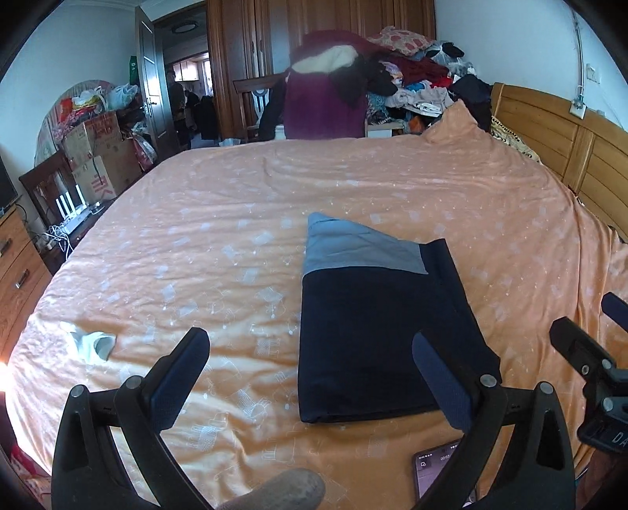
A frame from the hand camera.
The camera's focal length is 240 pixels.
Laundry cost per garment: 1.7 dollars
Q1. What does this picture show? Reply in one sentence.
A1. It shows a cluttered bedroom with a folded dark cloth lying on a large bed, seen between black gripper jaws.

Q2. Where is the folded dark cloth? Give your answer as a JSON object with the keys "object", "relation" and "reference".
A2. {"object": "folded dark cloth", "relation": "on", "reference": "bed"}

Q3. What's the 3D distance the spot at (316, 150) to the spot at (433, 193)?
A3. It's about 54.2 cm.

Q4. Find the distance between the orange bedsheet at (235, 204) and the spot at (284, 113).
A4. The distance is about 106.3 cm.

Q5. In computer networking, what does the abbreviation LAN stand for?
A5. Local area network

Q6. Of the orange bedsheet at (235, 204) and the spot at (313, 423), which sits deeper in the scene?
A6. The orange bedsheet at (235, 204) is the farther one.

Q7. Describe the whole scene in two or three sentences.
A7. A bed with a peach-orange patterned sheet and a wooden headboard fills most of the room, with a folded dark garment and a phone lying on it. Clothes are heaped up at the far side in front of a wooden wardrobe, while cardboard boxes and a white router with antennas stand on the left. An open door in the background leads to another room, and black gripper parts show in the foreground.

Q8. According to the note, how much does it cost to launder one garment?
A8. It costs 1.7 dollars per garment.

